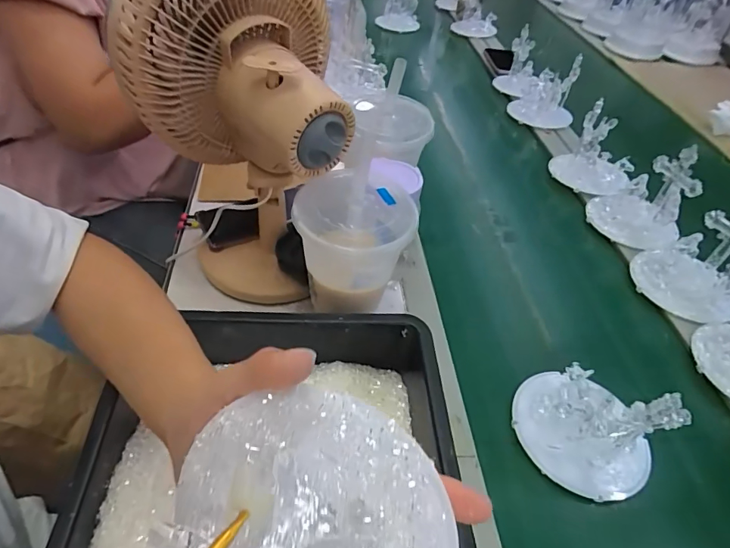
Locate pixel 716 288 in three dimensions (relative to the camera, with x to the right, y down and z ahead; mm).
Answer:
(452, 18, 594)

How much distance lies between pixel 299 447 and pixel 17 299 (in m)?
0.251

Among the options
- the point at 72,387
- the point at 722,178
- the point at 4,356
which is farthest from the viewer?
the point at 722,178

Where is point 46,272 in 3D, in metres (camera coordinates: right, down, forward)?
(-0.238, -0.001, 0.309)

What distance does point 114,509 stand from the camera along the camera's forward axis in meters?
0.300

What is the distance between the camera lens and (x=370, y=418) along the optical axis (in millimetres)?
188

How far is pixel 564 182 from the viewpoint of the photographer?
0.762 metres

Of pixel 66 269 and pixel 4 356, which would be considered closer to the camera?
pixel 66 269

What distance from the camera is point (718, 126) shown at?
3.065 feet

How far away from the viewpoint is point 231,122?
419 millimetres

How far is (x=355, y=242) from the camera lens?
14.66 inches

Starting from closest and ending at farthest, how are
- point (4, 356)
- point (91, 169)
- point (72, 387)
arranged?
point (4, 356), point (72, 387), point (91, 169)

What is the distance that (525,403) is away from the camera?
1.543 ft

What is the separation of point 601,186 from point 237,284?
61.6 centimetres

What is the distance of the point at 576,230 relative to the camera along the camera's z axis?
0.735 metres

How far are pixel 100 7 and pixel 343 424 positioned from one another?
674mm

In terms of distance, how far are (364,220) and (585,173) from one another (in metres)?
0.535

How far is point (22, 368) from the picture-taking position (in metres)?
0.544

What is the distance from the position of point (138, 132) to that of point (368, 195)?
1.436ft

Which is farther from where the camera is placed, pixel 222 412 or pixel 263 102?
pixel 263 102

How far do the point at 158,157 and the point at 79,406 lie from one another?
17.35 inches

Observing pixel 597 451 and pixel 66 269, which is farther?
pixel 597 451

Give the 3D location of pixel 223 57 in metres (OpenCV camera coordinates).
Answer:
(-0.129, -0.196, 0.386)
